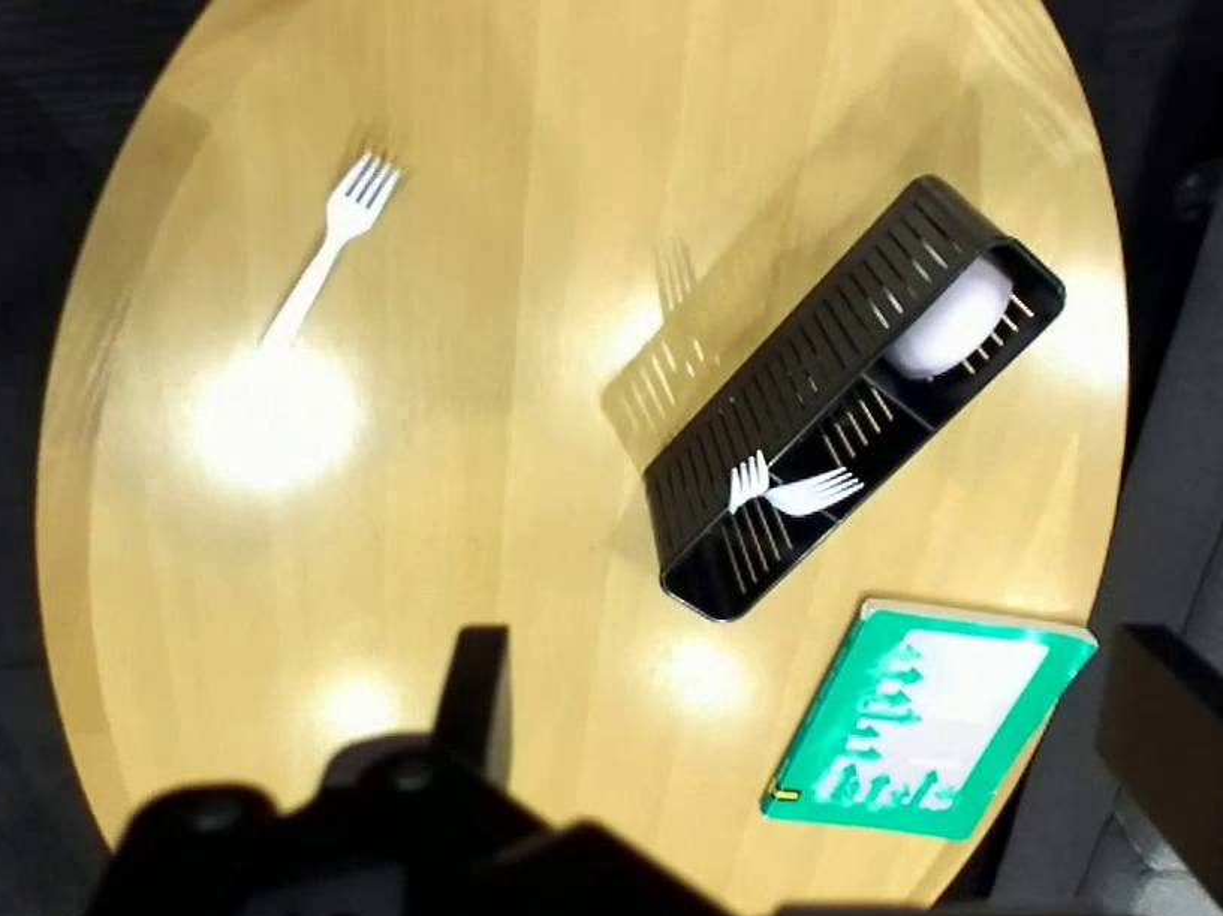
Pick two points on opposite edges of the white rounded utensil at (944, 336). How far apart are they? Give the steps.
True span ≈ 7.1 cm
Edges: (906, 376), (1005, 275)
Apparent span = √((1005 - 906)² + (376 - 275)²) = 141 px
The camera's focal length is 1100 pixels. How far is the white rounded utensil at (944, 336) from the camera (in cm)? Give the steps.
Distance = focal length × true span / apparent span = 1100 × 7.1 / 141 = 55.4 cm
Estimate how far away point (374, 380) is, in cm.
64.8
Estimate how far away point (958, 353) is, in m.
0.583
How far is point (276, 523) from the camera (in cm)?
69.6
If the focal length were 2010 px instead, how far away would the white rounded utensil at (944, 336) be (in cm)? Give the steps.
Distance = focal length × true span / apparent span = 2010 × 7.1 / 141 = 101.2 cm
